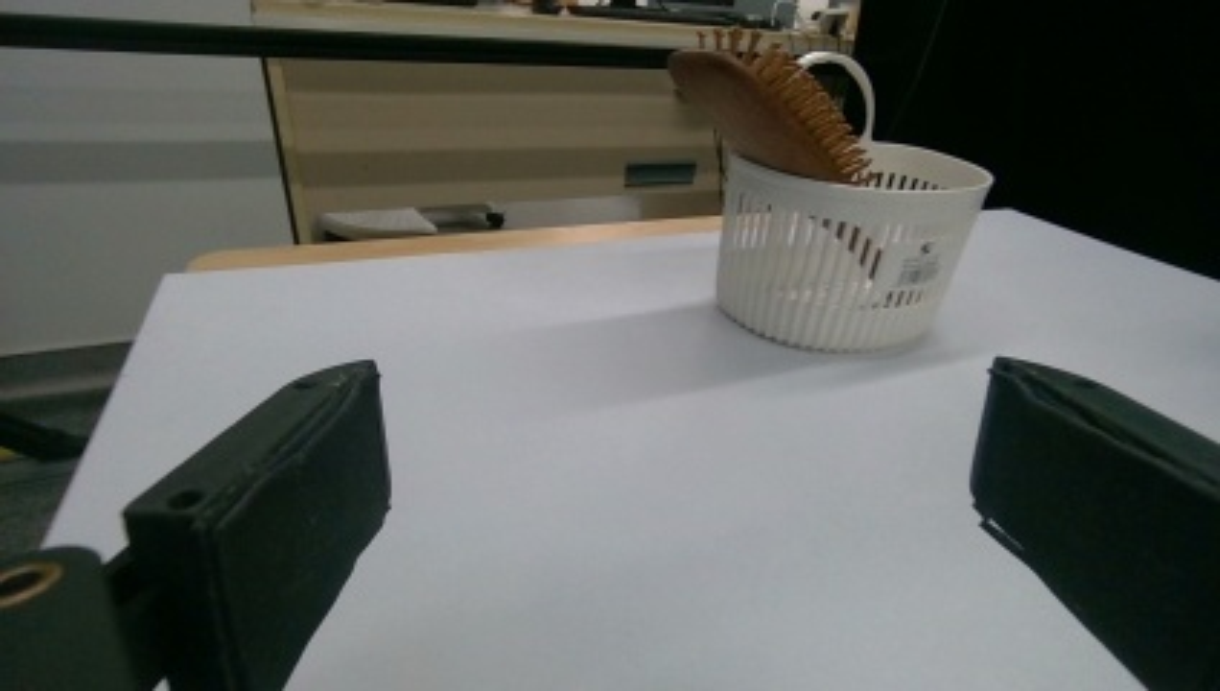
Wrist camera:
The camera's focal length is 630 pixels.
Prompt: Can the hand, opened 0.04 m, get around the wooden-pin hairbrush? (yes/no)
Response: No

Prompt: Please estimate how far the basket @ (841,251) lies from the wooden-pin hairbrush @ (772,110). Report lengths in metres. Number only.
Response: 0.087

Prompt: How long is the wooden-pin hairbrush from one end to the other? Report lengths in metres. Number only.
Response: 0.091

